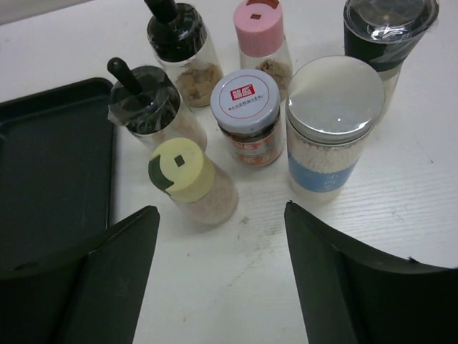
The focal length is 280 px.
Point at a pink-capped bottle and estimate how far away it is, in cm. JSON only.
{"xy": [258, 18], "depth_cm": 25.8}
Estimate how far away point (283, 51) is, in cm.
28.9
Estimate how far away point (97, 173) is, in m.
0.366
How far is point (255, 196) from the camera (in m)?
0.312
